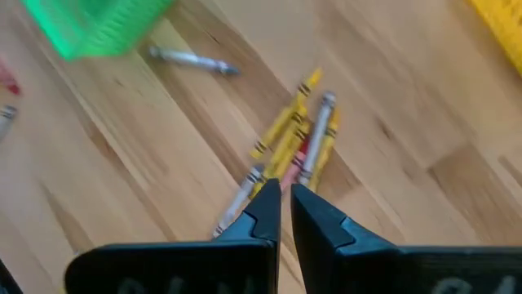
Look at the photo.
Comparing the grey crayon at (x=185, y=58) with the pink-red crayon at (x=296, y=166), the object closer to the gripper's fingertips is the pink-red crayon.
Direction to move the gripper sideways, away from the yellow crayon at (x=307, y=86): left.
Toward the pink-red crayon at (x=296, y=166), the yellow crayon at (x=307, y=86) must move in the image in this vertical direction: down.
